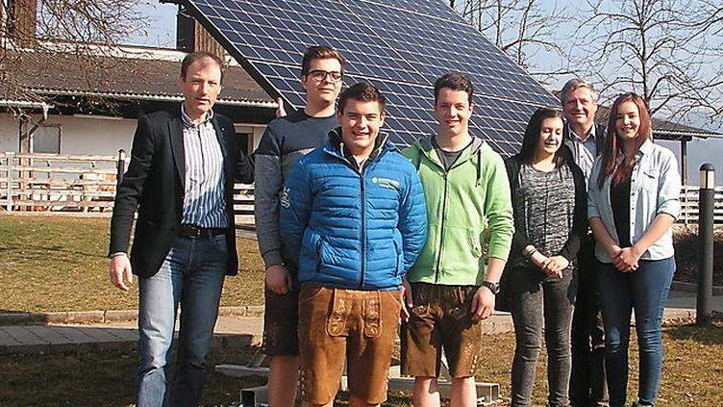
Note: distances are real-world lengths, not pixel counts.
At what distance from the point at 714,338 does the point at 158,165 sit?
6.85m

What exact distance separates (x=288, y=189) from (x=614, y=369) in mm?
2262

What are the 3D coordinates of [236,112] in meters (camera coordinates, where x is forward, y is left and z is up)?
(30.55, 3.52, 2.56)

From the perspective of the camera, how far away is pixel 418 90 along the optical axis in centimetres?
864

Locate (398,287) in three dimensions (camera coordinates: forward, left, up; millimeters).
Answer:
(4973, -171, -387)

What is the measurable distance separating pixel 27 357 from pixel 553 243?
466 cm

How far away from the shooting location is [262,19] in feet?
27.6

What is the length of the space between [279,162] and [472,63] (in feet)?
17.2

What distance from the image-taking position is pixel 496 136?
838 centimetres

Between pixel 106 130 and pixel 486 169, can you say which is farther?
pixel 106 130

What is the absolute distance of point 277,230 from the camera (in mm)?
5227

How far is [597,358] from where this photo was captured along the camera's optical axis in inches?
254

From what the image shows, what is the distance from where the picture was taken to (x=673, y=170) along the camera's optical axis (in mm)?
6082

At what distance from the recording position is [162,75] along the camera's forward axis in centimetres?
3171

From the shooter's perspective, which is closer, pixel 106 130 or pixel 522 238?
pixel 522 238

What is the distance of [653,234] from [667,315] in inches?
252

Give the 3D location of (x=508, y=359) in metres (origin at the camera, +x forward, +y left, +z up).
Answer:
(9.13, -1.25, -1.33)

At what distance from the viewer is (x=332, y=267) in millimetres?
4816

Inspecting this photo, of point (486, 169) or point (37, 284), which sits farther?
point (37, 284)

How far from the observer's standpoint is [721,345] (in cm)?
987

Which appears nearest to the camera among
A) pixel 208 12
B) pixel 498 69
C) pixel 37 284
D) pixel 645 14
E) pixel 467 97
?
pixel 467 97

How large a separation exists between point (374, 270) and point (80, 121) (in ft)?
87.9

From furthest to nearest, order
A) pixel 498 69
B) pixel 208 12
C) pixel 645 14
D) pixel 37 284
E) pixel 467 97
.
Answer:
pixel 645 14, pixel 37 284, pixel 498 69, pixel 208 12, pixel 467 97
